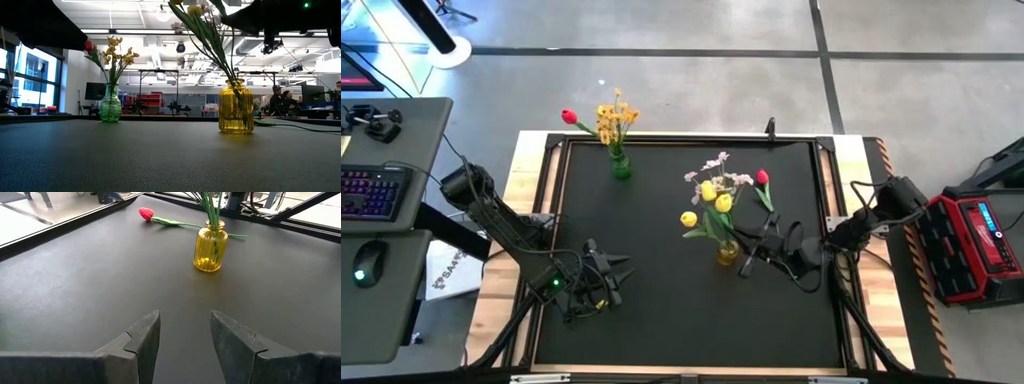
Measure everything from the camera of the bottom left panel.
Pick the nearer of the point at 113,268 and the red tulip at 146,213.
The point at 113,268.
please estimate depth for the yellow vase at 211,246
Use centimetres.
33.3 centimetres.
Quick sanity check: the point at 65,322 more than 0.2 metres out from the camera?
Yes.
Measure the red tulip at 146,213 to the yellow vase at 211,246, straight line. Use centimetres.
29.6 centimetres.
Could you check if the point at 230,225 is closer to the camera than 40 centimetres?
No.
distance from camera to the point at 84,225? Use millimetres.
516 millimetres.
